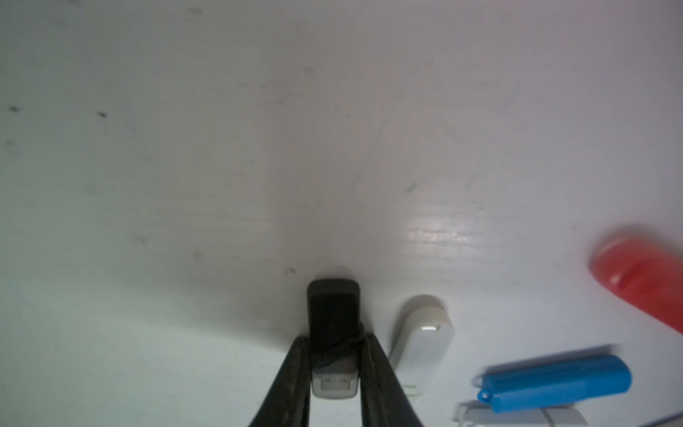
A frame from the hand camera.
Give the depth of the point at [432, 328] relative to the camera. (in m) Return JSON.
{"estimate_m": 0.082}
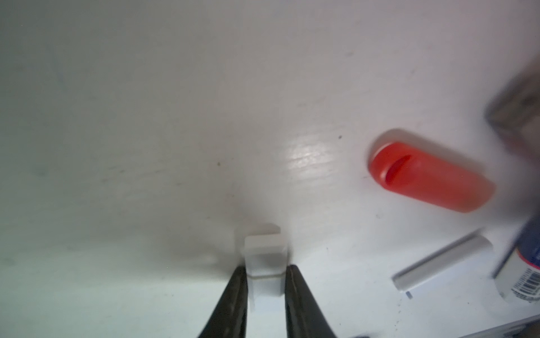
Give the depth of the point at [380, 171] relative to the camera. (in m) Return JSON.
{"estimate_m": 0.068}
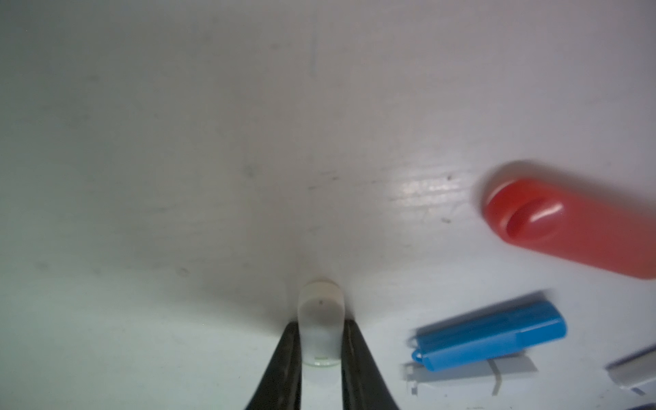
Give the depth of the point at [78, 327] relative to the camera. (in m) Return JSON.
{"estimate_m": 0.095}
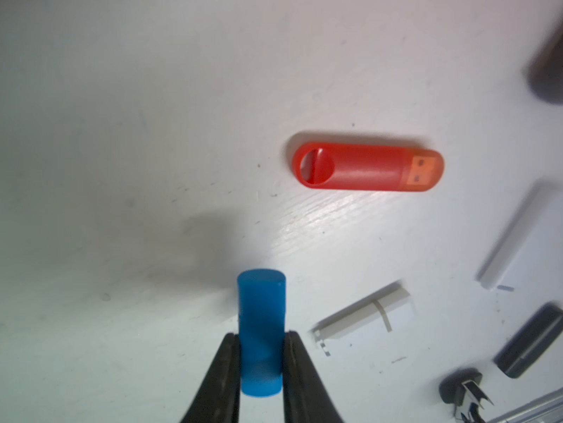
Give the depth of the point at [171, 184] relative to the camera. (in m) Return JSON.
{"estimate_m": 0.090}
